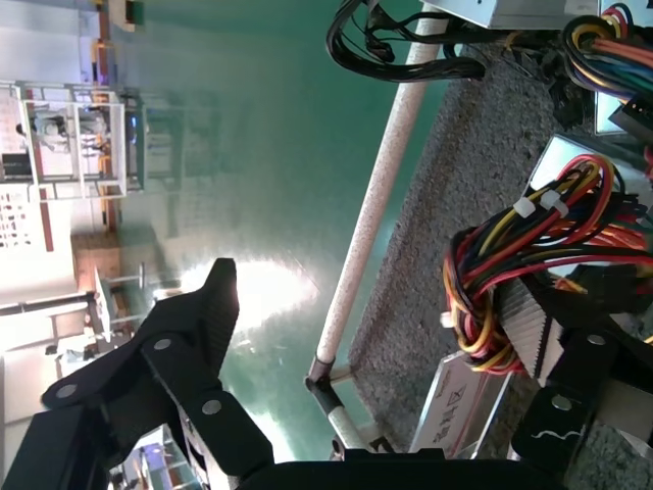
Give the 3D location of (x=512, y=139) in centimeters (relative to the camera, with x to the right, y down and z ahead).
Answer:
(18.9, -10.7, 44.5)

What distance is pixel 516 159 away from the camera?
0.443m

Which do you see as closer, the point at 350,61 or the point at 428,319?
the point at 350,61

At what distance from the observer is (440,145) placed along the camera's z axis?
0.518m

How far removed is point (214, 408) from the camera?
90mm

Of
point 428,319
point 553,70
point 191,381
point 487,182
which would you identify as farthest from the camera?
point 428,319

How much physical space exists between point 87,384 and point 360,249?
47.3cm

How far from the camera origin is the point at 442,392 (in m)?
0.452

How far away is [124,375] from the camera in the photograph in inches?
4.15

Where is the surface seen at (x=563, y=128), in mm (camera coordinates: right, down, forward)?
(214, -106, 395)

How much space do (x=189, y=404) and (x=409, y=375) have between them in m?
0.568

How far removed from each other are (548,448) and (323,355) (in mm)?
616

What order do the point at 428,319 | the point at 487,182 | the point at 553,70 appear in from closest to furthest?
the point at 553,70, the point at 487,182, the point at 428,319

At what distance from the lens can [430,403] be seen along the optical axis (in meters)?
0.453

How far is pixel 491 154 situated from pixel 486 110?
47 millimetres

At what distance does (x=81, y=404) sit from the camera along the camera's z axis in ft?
0.302

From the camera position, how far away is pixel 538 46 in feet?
1.260

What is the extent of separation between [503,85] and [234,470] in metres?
0.464

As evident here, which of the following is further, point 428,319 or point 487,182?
point 428,319

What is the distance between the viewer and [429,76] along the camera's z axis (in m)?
0.395

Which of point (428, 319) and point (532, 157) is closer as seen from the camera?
point (532, 157)

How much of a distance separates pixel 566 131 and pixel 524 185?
0.065 meters

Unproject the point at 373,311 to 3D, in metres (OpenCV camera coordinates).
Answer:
(0.071, 0.100, 0.663)
